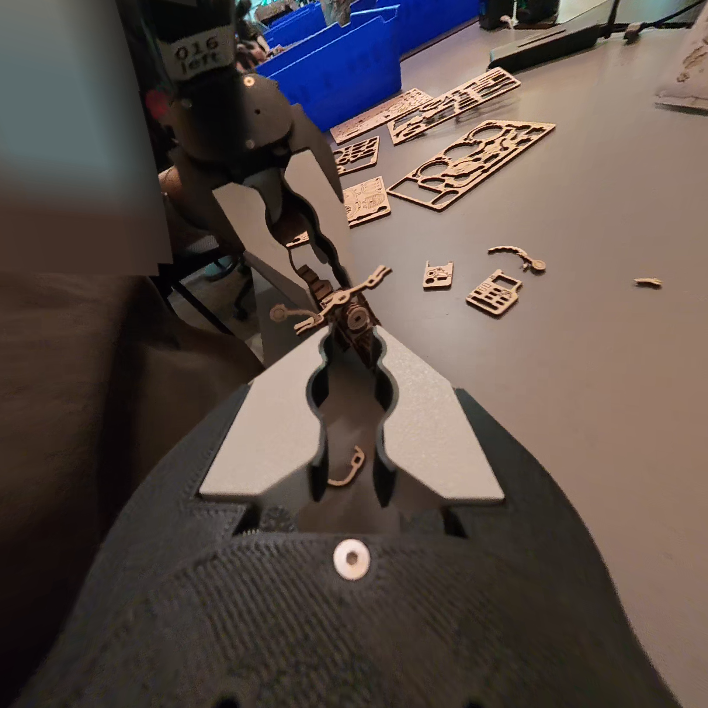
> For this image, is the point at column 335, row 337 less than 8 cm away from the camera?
no
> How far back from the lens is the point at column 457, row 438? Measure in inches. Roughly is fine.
3 in
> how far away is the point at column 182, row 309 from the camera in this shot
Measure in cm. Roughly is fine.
172 cm
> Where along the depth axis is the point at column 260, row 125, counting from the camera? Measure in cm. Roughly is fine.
18 cm
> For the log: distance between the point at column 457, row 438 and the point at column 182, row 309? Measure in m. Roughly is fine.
1.95 m
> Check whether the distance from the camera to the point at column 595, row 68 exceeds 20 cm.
yes
